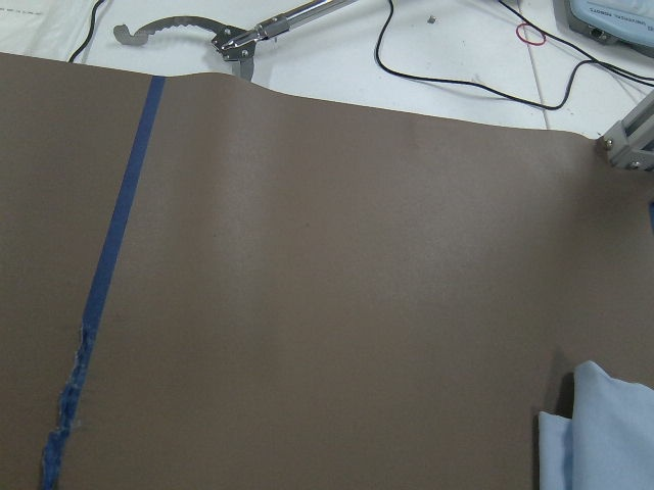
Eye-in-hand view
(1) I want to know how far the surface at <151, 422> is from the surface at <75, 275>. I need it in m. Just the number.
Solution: 0.100
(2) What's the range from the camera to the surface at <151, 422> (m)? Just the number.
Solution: 0.253
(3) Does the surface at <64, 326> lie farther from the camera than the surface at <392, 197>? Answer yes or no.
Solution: No.
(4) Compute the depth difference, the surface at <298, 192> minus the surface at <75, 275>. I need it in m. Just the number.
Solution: 0.052
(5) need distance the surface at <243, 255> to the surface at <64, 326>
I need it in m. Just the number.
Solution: 0.109
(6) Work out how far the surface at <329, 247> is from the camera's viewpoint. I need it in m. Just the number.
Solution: 0.319
